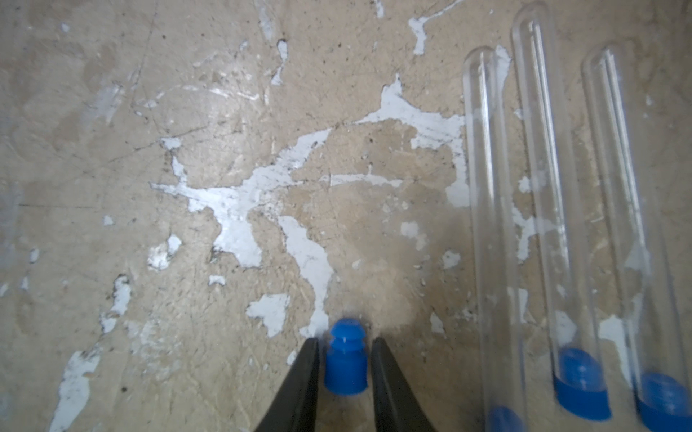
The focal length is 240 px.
How far would my fingertips travel in a straight line to get to the loose stopper at <346, 359>?
Answer:
0.7 cm
